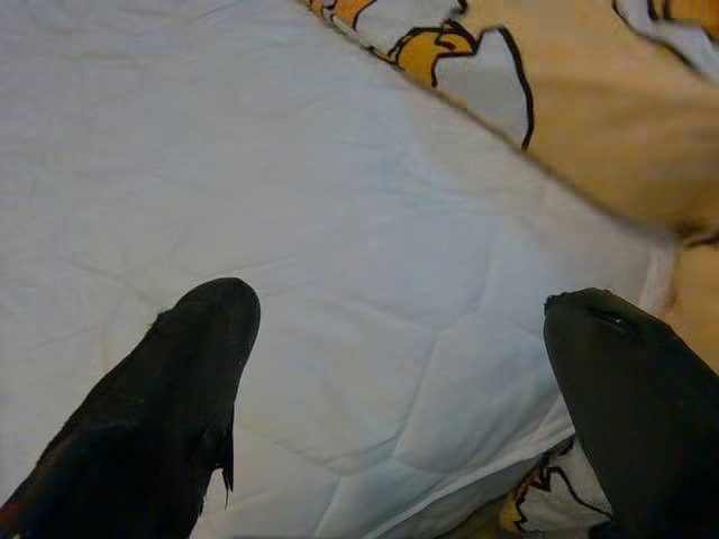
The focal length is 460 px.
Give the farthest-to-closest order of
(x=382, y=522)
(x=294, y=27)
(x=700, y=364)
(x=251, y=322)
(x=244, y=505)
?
(x=294, y=27) > (x=382, y=522) > (x=244, y=505) > (x=251, y=322) > (x=700, y=364)

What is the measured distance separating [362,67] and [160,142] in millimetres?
223

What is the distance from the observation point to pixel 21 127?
0.487 m

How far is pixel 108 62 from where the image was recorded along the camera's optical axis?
553 mm

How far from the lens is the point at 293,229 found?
36.6cm

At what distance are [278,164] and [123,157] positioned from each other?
0.160 meters

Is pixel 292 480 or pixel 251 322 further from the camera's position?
pixel 292 480

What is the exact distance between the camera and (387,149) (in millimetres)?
409

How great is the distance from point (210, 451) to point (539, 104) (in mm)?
381

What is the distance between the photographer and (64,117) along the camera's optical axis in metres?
0.491

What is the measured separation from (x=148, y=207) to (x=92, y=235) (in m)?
0.051

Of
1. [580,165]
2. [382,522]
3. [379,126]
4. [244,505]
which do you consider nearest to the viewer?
[244,505]

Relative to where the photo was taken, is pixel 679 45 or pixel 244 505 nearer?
pixel 244 505

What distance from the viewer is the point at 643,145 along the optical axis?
33.3cm

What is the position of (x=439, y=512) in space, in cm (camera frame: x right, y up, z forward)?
(6.0, -20.1, 37.9)

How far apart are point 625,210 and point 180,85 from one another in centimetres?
46.7

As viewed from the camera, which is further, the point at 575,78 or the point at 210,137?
the point at 210,137

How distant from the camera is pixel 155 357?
2.73 inches

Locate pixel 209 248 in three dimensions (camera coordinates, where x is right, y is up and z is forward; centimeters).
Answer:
(-12.6, 1.8, 36.2)

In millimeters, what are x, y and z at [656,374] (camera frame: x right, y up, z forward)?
(43, -15, 68)

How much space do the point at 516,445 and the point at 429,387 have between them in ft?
0.320

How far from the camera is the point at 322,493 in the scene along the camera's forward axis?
0.289m

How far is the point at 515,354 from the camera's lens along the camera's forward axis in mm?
322
